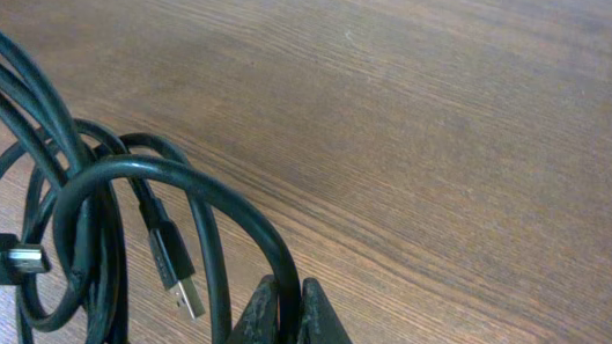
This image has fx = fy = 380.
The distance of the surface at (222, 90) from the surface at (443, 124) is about 21 centimeters.
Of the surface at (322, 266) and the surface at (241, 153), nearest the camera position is the surface at (322, 266).
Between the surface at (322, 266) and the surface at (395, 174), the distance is 10 centimeters.
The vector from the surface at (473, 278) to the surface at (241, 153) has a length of 21 centimeters.
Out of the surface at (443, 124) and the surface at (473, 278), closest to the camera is the surface at (473, 278).
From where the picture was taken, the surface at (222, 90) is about 37 centimeters away.
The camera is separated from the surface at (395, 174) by 33 centimeters.
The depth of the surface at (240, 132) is 34 centimeters.
